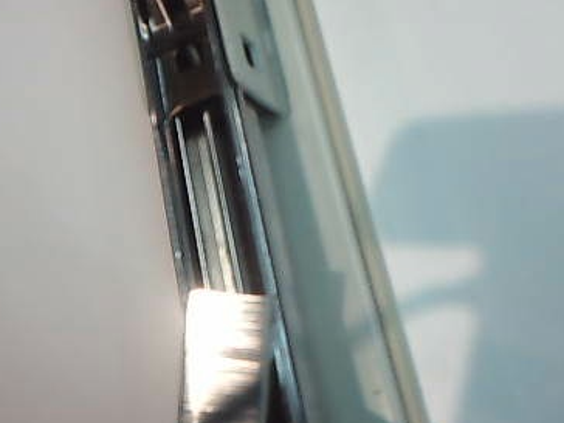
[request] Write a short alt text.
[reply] Close-up of a shiny metal channel with a bright silver block inside, beside a pale strip on a light surface.
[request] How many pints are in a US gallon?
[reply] There are 8 US pints in a US gallon.
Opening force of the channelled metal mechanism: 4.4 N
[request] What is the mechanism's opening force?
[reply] 4.4 N
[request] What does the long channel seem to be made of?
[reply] It seems to be made of shiny metal.
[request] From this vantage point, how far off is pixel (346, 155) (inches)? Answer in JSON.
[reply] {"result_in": 5.5}
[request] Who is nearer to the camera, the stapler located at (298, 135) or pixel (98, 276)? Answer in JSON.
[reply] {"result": "stapler located at (298, 135)"}
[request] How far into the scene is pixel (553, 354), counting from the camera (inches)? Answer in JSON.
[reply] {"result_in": 4.7}
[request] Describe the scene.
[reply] A close-up shows a long metal channel running from the top towards the bottom of the photo, with a bright silver block in its lower part, like an open stapler. A pale strip runs alongside it on the right. The surface around it is plain and light, with a soft bluish shadow on the right.
